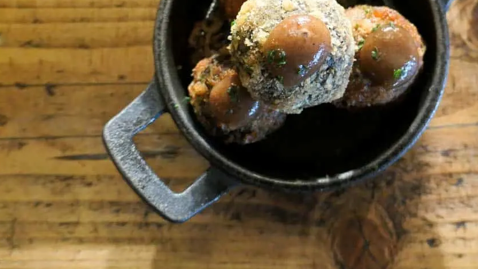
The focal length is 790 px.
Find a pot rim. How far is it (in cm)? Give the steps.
Location: (178, 91)
Edges: (153, 50), (449, 43)
Size in pixels = √((449 - 153)² + (50 - 43)²) = 296 px
Physical size ≈ 13.7 cm
Depth = focal length · physical size / size in pixels = 790 · 13.7 / 296 = 36.6 cm
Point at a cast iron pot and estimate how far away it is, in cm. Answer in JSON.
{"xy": [318, 127], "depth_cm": 40.3}
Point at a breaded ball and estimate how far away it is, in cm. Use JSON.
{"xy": [293, 46], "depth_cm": 32.0}
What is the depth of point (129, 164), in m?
0.357
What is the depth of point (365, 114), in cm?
40.0
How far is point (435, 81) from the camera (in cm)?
36.7
